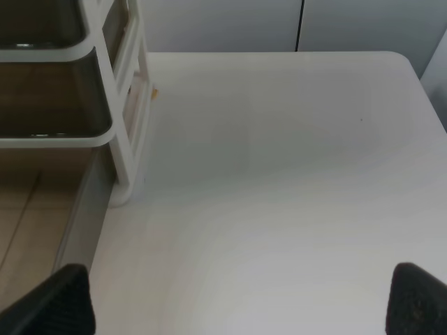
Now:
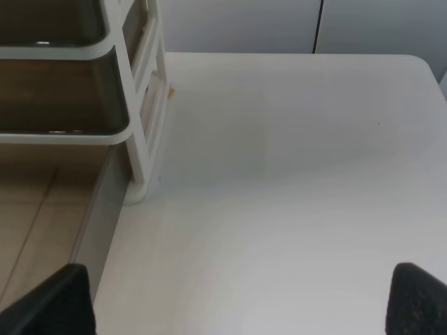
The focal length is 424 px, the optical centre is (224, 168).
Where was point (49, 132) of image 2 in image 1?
[31, 136]
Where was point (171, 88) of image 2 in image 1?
[154, 89]
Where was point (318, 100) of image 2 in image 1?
[301, 98]
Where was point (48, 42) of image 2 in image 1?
[27, 45]
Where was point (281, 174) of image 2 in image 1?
[266, 172]
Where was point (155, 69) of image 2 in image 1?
[137, 70]
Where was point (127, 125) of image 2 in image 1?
[110, 126]
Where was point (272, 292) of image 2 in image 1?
[260, 290]
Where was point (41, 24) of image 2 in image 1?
[19, 26]
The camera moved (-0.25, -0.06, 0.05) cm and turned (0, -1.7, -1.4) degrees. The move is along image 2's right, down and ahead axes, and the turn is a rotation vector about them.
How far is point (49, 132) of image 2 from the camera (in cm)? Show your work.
Match in image 1: (31, 136)
Lens distortion: small
With the camera's turn undone = (31, 136) rotated by (0, 1.7, 1.4) degrees = (47, 132)
Shift in x = 47 − 49 = -2 px, too small to triangulate
Depth by eye ≈ 36.8 cm
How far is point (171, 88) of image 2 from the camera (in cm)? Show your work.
Match in image 1: (154, 89)
Lens distortion: small
With the camera's turn undone = (154, 89) rotated by (0, 1.7, 1.4) degrees = (169, 88)
Shift in x = 169 − 171 = -2 px, too small to triangulate
Depth by eye ≈ 56.9 cm
